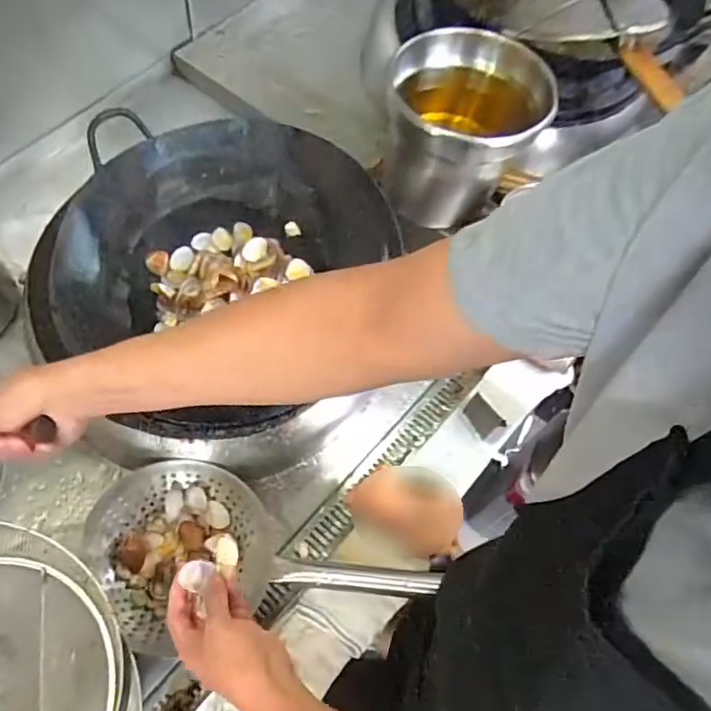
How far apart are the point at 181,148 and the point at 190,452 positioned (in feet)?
1.42

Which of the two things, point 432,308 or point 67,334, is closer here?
point 432,308

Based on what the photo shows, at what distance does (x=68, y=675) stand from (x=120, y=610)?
12.2 centimetres

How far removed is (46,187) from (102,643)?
872 millimetres

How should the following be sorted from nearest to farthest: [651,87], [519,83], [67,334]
[67,334], [519,83], [651,87]

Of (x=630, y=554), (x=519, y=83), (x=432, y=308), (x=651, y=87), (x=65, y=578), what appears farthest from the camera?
(x=651, y=87)

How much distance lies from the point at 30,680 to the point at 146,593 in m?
0.17

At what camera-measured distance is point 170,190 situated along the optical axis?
828mm

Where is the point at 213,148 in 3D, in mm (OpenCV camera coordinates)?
(-209, -294, 817)

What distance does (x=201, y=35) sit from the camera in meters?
1.18

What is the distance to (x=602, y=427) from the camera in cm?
31.2

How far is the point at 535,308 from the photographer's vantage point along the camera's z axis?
1.022 feet

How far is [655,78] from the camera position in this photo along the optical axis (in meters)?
1.14

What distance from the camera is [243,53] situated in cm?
120.1

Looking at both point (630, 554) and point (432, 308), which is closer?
point (630, 554)

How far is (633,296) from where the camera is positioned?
0.948 feet

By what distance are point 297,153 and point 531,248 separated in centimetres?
59.4

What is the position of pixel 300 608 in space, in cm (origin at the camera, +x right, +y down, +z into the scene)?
(-6.7, 30.3, 64.4)

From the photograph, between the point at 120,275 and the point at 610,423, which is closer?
the point at 610,423

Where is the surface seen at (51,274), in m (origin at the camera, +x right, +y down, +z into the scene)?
(-0.386, -0.102, 0.678)

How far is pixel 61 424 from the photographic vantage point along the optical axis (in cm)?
47.8

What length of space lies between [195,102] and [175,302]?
665 mm

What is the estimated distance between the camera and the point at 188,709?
63.5 centimetres
